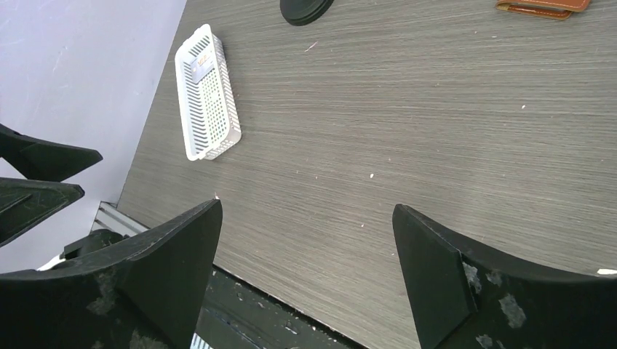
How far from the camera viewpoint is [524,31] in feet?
1.090

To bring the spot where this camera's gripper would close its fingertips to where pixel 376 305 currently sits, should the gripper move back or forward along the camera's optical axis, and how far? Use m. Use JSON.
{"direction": "forward", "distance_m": 0.203}

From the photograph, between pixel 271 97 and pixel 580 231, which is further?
pixel 271 97

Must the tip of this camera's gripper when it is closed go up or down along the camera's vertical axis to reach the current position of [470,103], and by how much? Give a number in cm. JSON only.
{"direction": "up", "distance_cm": 9.7}

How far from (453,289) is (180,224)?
0.298 ft

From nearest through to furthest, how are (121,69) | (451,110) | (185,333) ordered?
(185,333), (451,110), (121,69)

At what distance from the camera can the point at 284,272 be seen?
42.8cm

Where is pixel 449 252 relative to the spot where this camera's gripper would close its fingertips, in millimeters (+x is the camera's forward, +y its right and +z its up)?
(-59, 43, -5)

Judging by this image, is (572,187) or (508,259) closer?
(508,259)

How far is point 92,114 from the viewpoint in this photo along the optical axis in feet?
2.262

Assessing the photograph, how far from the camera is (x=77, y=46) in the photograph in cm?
64.2

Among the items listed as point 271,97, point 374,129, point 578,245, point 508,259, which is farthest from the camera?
point 271,97

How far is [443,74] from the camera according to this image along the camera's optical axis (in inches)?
14.55

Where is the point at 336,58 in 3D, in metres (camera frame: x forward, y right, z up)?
(0.461, 0.038, 0.172)

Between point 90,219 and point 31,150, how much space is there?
48.3 cm

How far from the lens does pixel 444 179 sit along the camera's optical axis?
342 millimetres

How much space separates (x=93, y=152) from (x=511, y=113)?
0.459 m

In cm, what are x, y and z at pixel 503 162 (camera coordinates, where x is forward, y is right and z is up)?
(31.6, 19.5, 1.4)

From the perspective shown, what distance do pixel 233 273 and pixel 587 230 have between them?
0.424 metres

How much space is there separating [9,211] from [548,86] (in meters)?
0.509

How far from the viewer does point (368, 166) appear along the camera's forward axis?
1.296 ft

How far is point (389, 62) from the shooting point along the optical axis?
16.19 inches

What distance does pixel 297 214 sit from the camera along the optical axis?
0.437 m

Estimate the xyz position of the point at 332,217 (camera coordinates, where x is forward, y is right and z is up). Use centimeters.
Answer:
(40.6, 2.9, -5.3)

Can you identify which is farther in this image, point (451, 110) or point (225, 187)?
point (225, 187)

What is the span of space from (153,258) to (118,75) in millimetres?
781

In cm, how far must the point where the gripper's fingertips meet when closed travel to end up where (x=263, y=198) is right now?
33.6
